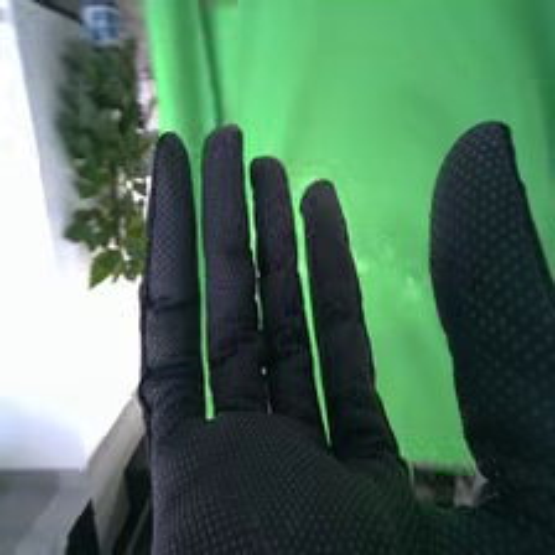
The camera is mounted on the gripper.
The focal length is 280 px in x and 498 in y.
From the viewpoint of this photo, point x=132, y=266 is 278.2cm away.
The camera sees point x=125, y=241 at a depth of 273.2cm.
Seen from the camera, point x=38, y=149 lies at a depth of 224.6cm.
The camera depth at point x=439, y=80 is 108.4cm.
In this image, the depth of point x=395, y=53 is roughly 109.7cm.
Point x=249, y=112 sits 118.2cm from the camera.
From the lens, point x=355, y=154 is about 118.8cm away.
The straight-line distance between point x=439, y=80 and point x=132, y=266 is 272.5cm.
